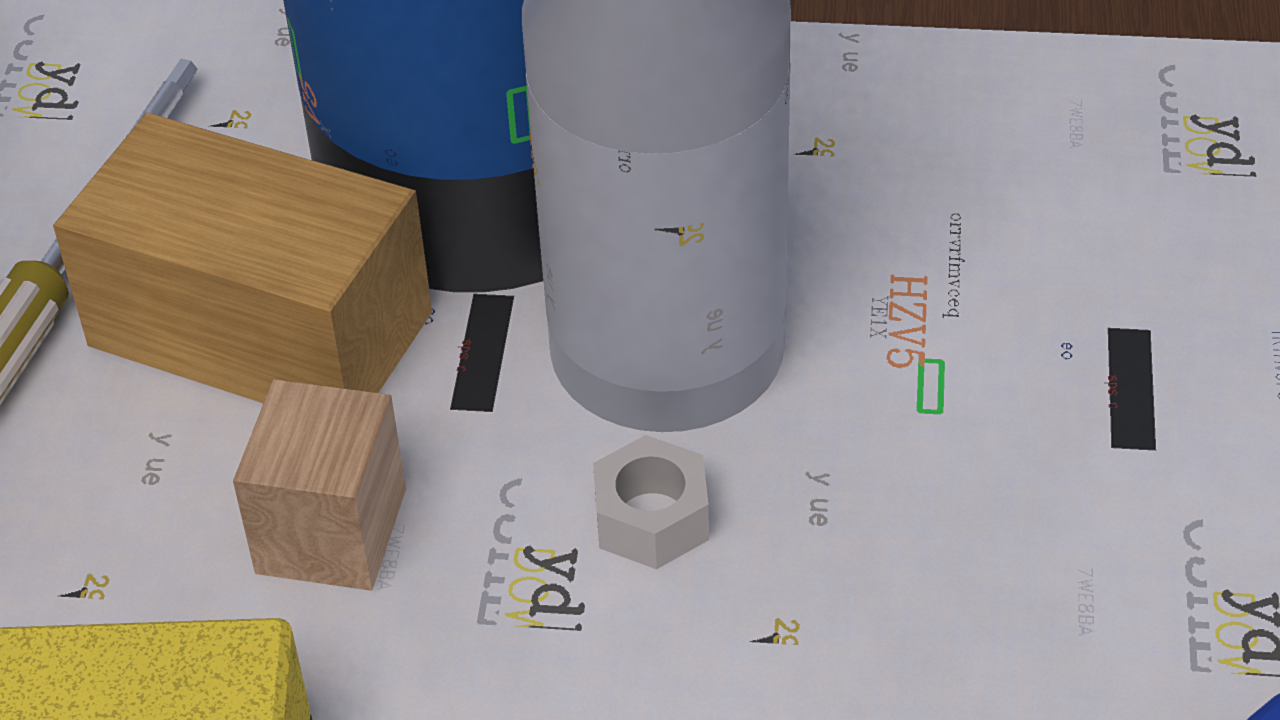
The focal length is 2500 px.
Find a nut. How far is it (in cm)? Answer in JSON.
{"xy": [648, 476], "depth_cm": 58.7}
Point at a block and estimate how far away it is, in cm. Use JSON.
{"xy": [321, 484], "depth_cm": 55.2}
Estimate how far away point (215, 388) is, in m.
0.619
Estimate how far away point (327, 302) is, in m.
0.576
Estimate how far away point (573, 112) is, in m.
0.536
